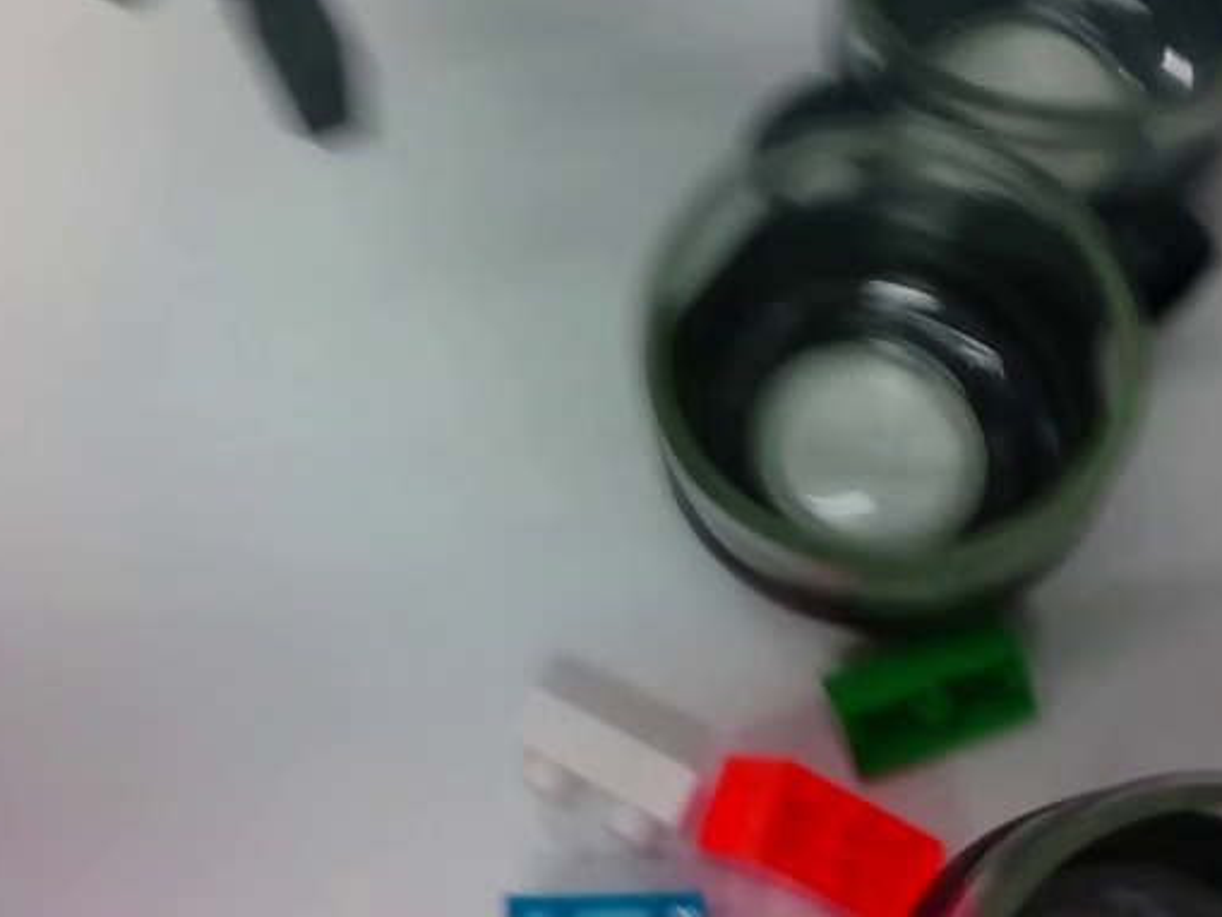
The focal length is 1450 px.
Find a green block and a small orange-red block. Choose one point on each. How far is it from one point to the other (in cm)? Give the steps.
Green block: at (911, 702), depth ~ 23.4 cm
Small orange-red block: at (776, 819), depth ~ 22.0 cm
Gap in the image plane ~ 2.8 cm
Depth gap = 23.4 - 22.0 = 1.4 cm
Total distance = sqrt(gap in the image plane**2 + depth gap**2) = sqrt(2.8**2 + 1.4**2) = 3.1 cm
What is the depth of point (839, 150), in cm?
23.9
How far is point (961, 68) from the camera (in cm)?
28.9
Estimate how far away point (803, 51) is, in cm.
29.6
